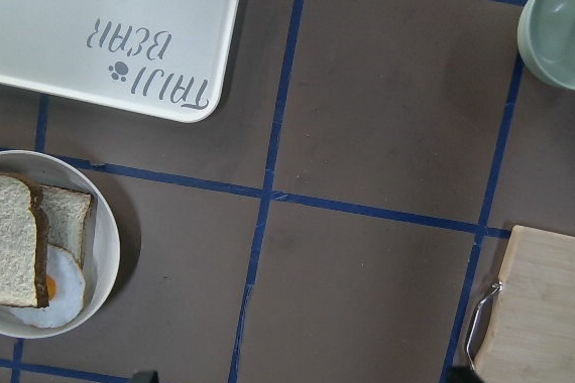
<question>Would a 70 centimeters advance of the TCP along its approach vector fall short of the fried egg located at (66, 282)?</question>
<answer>no</answer>
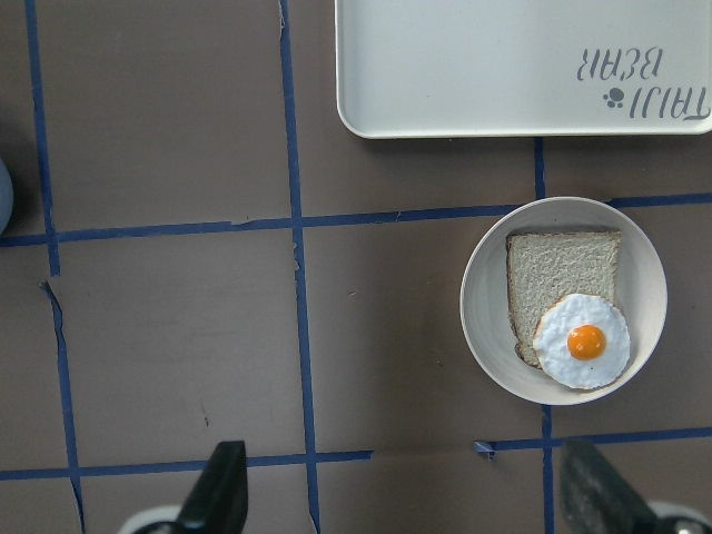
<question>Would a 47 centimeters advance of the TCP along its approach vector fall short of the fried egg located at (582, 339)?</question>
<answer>no</answer>
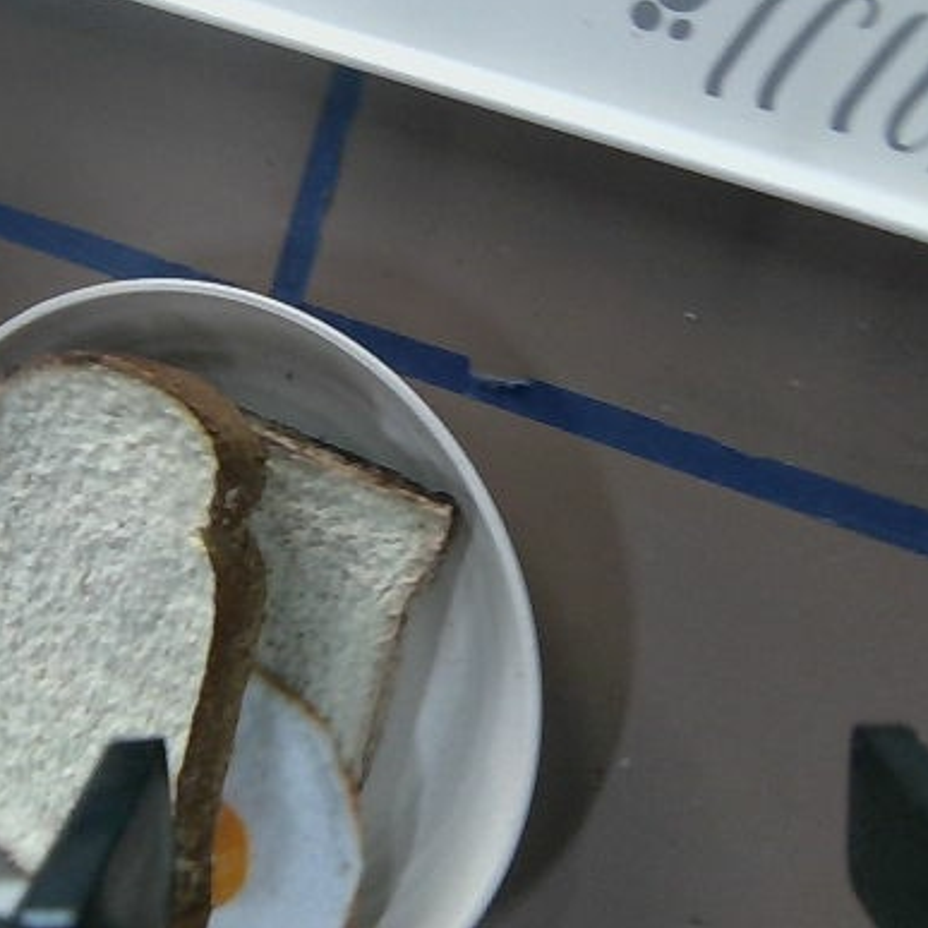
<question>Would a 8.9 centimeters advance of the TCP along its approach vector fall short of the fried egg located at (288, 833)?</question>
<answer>yes</answer>
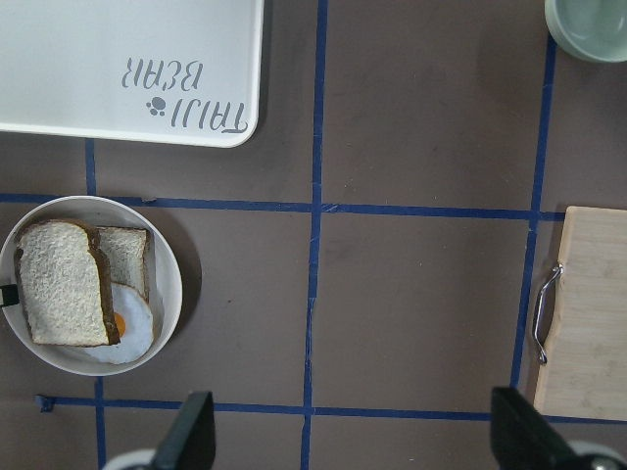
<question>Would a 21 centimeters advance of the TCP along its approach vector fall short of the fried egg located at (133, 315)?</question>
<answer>yes</answer>
